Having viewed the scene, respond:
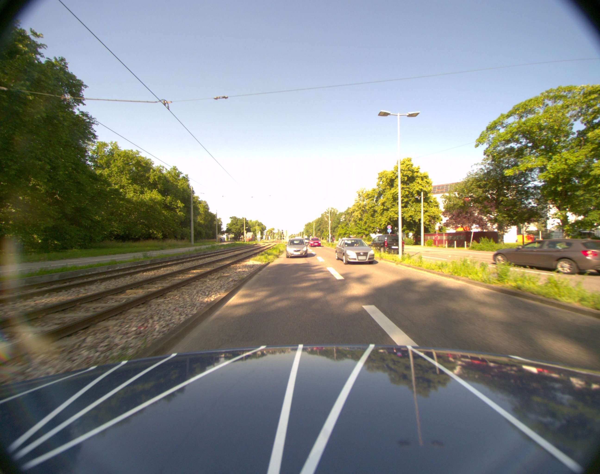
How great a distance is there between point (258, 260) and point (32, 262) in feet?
38.5

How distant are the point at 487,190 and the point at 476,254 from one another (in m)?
6.93

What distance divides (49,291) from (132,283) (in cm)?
217

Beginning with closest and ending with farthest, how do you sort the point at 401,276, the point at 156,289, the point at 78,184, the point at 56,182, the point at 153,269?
the point at 156,289, the point at 401,276, the point at 153,269, the point at 78,184, the point at 56,182

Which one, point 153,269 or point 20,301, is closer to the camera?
point 20,301

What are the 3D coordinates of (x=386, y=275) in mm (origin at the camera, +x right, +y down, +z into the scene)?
(3576, 1527, 8805)

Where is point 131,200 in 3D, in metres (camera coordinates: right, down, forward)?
(-31.60, -7.32, 39.26)

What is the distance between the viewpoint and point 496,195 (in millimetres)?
21883

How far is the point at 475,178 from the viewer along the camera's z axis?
20892mm

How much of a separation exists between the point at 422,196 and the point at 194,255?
37.6m

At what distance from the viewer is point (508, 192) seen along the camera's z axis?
21736 millimetres

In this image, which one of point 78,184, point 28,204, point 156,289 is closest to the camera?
point 156,289

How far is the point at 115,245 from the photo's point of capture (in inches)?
1024

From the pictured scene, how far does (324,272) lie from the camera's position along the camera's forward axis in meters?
10.1

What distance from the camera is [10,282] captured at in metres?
6.67

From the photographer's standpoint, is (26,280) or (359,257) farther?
(359,257)

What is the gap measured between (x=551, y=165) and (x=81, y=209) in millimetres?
42475

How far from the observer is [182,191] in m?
53.0

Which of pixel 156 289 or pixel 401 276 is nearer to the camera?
pixel 156 289

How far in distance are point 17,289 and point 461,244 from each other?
129ft

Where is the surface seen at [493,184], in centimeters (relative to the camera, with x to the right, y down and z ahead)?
(1913, -548, 2094)

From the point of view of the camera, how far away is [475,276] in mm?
6690

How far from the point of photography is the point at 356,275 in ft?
29.9
